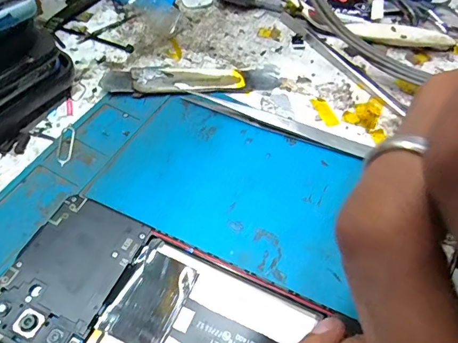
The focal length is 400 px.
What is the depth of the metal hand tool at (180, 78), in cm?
25.9
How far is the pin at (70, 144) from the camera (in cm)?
22.5
